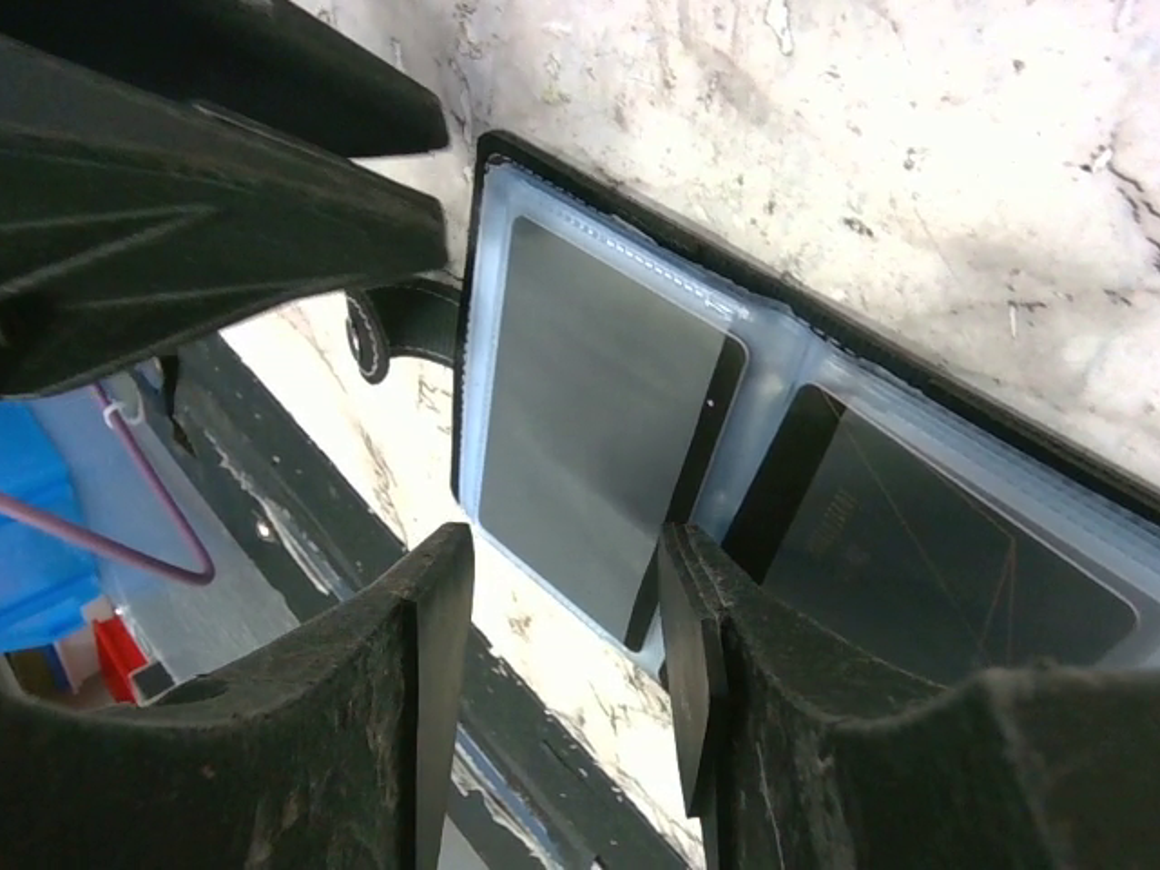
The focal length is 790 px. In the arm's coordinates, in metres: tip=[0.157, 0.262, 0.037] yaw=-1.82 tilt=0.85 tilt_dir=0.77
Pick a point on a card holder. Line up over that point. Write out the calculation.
Card holder: pixel (773, 345)
Spot straight below the gripper: (625, 504)
Offset right in the image ≈ 0.030 m
Offset up in the image ≈ 0.042 m
Image right, in the arm's axes = (cos(yaw), sin(yaw)) = (cos(-1.82), sin(-1.82)) = (-0.247, -0.969)
Image up, in the arm's axes = (-sin(yaw), cos(yaw)) = (0.969, -0.247)
Move = offset right × image right + offset up × image up = 0.030 × (-0.247, -0.969) + 0.042 × (0.969, -0.247) = (0.033, -0.039) m
Target = tip + move = (0.157, 0.262) + (0.033, -0.039) = (0.190, 0.223) m
Distance to move = √(0.033² + (-0.039)²) = 0.051 m
Lined up to begin with (within 0.02 m)? 0.051 ≥ 0.02, so no
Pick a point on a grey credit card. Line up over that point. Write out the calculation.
Grey credit card: pixel (600, 399)
Spot straight below the gripper: (625, 504)
Offset right in the image ≈ -0.006 m
Offset up in the image ≈ 0.021 m
Image right, in the arm's axes = (cos(yaw), sin(yaw)) = (cos(-1.82), sin(-1.82)) = (-0.247, -0.969)
Image up, in the arm's axes = (-sin(yaw), cos(yaw)) = (0.969, -0.247)
Move = offset right × image right + offset up × image up = -0.006 × (-0.247, -0.969) + 0.021 × (0.969, -0.247) = (0.022, 0.001) m
Target = tip + move = (0.157, 0.262) + (0.022, 0.001) = (0.179, 0.263) m
Distance to move = √(0.022² + 0.001²) = 0.022 m
Lined up to begin with (within 0.02 m)? 0.022 ≥ 0.02, so no
